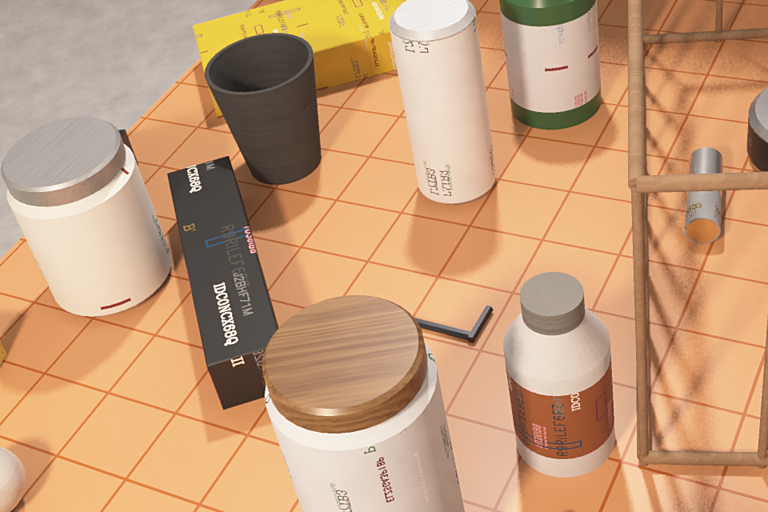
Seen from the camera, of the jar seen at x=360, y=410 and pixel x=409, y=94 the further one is pixel x=409, y=94.
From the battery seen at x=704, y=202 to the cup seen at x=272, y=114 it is 28.4 cm.
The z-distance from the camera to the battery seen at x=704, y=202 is 71.2 cm.
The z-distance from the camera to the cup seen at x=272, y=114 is 78.1 cm.
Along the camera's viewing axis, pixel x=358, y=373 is 47.9 cm out.
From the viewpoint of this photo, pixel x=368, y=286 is 73.6 cm away.
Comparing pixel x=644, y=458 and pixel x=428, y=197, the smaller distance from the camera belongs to pixel x=644, y=458.
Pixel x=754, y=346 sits 64.9 cm from the camera.
